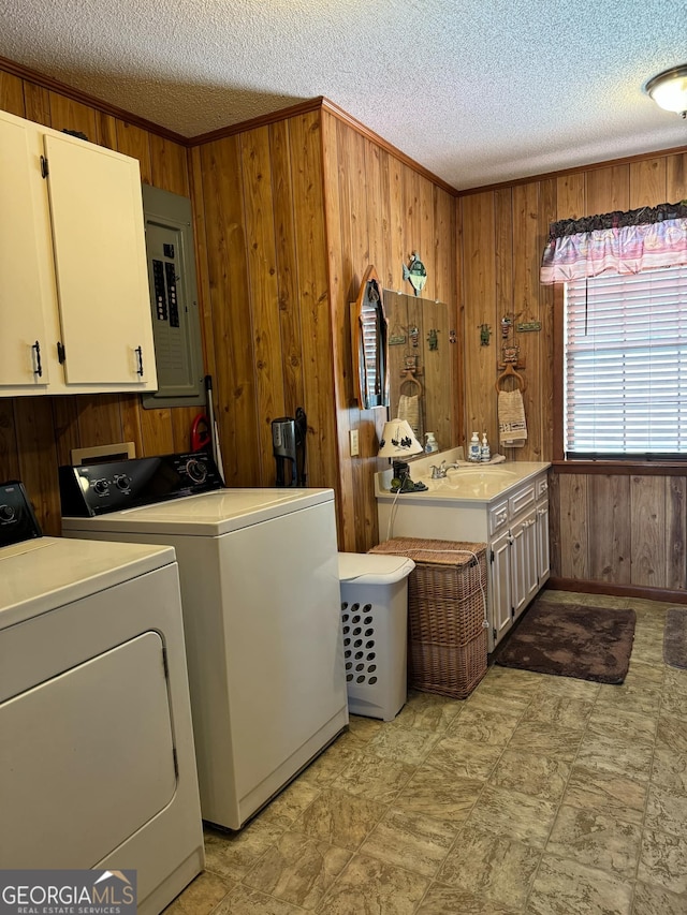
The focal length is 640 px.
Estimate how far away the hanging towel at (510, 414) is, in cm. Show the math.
Endpoints: (510, 390), (514, 448)
Physical span: about 38.0 cm
Span in the image = sqrt((514 - 510)^2 + (448 - 390)^2) = 58 px
Depth = focal length * physical span / span in the image = 640 * 38.0 / 58 = 419.3 cm
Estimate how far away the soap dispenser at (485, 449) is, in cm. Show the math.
Endpoints: (485, 432), (485, 462)
Physical span: about 19.8 cm
Span in the image = 462 - 432 = 30 px
Depth = focal length * physical span / span in the image = 640 * 19.8 / 30 = 422.4 cm
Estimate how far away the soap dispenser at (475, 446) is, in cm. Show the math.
Endpoints: (474, 431), (474, 461)
Physical span: about 19.7 cm
Span in the image = 461 - 431 = 30 px
Depth = focal length * physical span / span in the image = 640 * 19.7 / 30 = 420.3 cm
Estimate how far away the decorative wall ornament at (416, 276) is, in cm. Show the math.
Endpoints: (414, 251), (418, 295)
Physical span: about 25.8 cm
Span in the image = sqrt((418 - 414)^2 + (295 - 251)^2) = 44 px
Depth = focal length * physical span / span in the image = 640 * 25.8 / 44 = 375.3 cm
